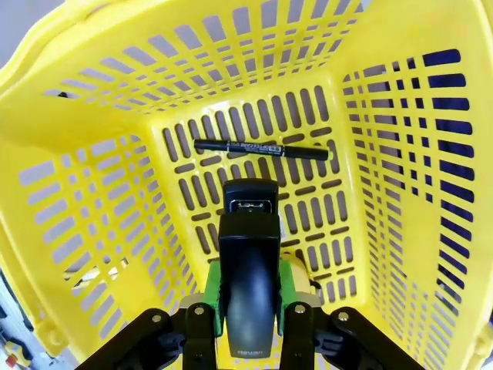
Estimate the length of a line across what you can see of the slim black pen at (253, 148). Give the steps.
Real span ≈ 12.7 cm
Opposite edges: (194, 143), (327, 155)
Span in the image = √((327 - 194)² + (155 - 143)²) = 134 px
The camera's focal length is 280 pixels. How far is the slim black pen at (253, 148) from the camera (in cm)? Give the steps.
Distance = focal length × real span / span in the image = 280 × 12.7 / 134 = 26.5 cm
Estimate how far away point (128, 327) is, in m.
0.088
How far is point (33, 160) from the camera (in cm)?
12.6
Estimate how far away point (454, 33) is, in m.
0.086
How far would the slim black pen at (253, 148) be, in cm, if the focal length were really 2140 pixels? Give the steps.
Distance = focal length × real span / span in the image = 2140 × 12.7 / 134 = 202.8 cm
